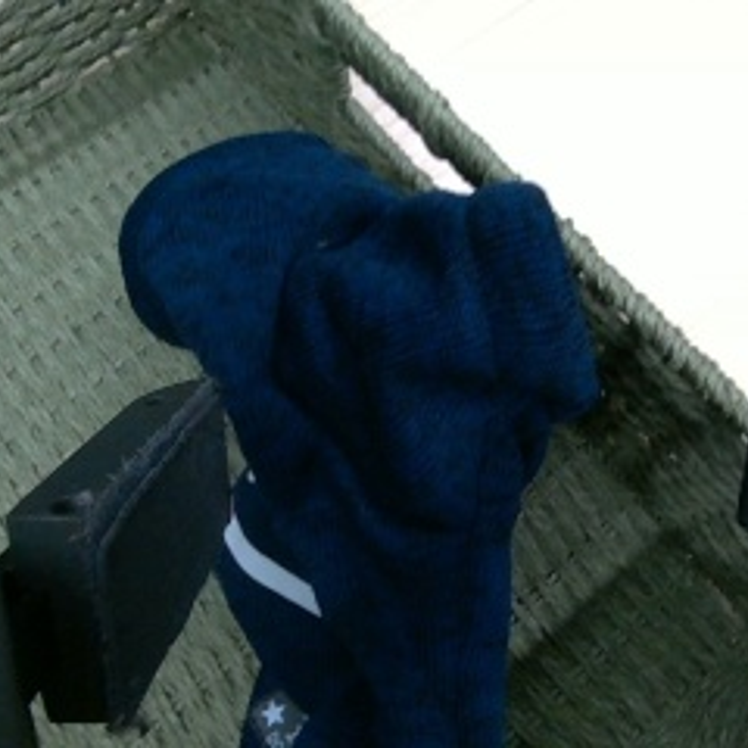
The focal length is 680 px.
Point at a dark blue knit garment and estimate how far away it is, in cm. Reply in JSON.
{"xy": [375, 313], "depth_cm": 14.2}
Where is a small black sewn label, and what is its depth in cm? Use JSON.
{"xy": [278, 715], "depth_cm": 22.1}
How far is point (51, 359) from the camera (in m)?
0.283
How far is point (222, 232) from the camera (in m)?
0.165
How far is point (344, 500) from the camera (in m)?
0.157
